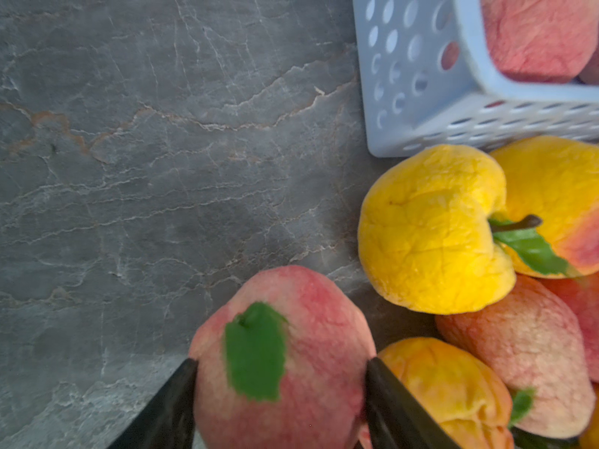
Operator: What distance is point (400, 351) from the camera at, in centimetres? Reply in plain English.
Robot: The camera sees point (400, 351) at a depth of 12.7 centimetres.
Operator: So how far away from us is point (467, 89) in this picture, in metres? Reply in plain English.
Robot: The depth of point (467, 89) is 0.090 metres.
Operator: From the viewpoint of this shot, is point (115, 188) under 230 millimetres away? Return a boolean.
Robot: true
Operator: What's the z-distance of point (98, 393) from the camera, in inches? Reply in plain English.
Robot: From the viewpoint of this photo, point (98, 393) is 4.5 inches away.
